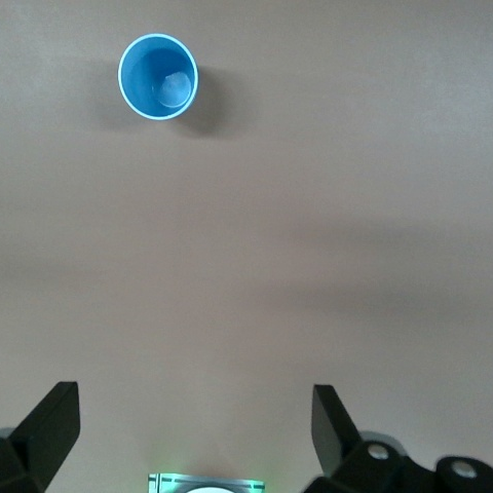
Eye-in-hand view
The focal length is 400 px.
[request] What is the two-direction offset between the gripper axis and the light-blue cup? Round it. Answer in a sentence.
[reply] Jog 7 cm left and 24 cm up.
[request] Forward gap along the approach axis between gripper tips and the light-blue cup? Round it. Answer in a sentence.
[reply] It's 34 cm.
